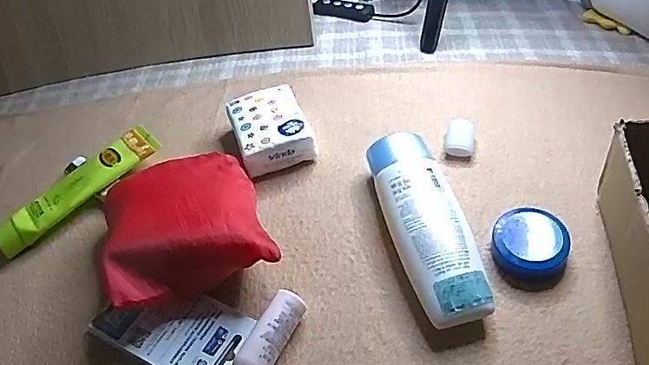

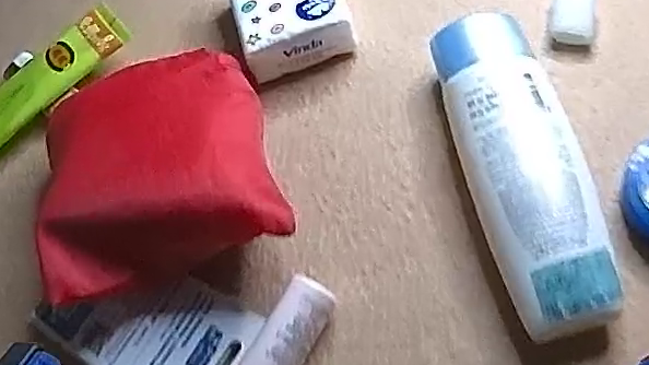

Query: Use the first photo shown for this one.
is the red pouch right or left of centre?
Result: left
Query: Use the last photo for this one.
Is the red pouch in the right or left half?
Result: left
